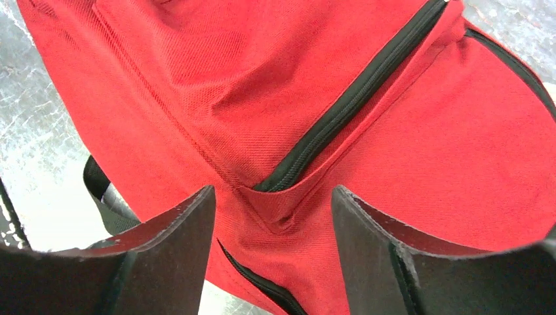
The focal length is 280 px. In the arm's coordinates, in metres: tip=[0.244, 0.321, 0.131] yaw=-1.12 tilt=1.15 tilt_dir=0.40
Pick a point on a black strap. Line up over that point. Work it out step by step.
Black strap: pixel (119, 223)
Where the gripper would land: (268, 196)
Gap right in the image: about -0.117 m
Gap up in the image: about -0.014 m
Image right, in the arm's axes = (cos(yaw), sin(yaw)) = (cos(-1.12), sin(-1.12)) = (0.436, -0.900)
Image up, in the arm's axes = (-sin(yaw), cos(yaw)) = (0.900, 0.436)
Move = gap right * image right + gap up * image up = -0.117 * (0.436, -0.900) + (-0.014) * (0.900, 0.436) = (-0.064, 0.099) m
Goal = tip + move = (0.244, 0.321) + (-0.064, 0.099) = (0.180, 0.420) m
Length of the move = sqrt((-0.064)^2 + 0.099^2) = 0.118 m
Lined up before the move (within 0.02 m)? 0.118 >= 0.02, so no
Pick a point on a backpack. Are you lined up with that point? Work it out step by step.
Backpack: pixel (271, 100)
Where the gripper would land: (268, 196)
Gap right in the image: about 0.000 m
Gap up in the image: about 0.055 m
Image right, in the arm's axes = (cos(yaw), sin(yaw)) = (cos(-1.12), sin(-1.12)) = (0.436, -0.900)
Image up, in the arm's axes = (-sin(yaw), cos(yaw)) = (0.900, 0.436)
Move = gap right * image right + gap up * image up = 0.000 * (0.436, -0.900) + 0.055 * (0.900, 0.436) = (0.050, 0.024) m
Goal = tip + move = (0.244, 0.321) + (0.050, 0.024) = (0.294, 0.345) m
Length of the move = sqrt(0.050^2 + 0.024^2) = 0.055 m
Lined up (within 0.02 m)? 0.055 >= 0.02, so no
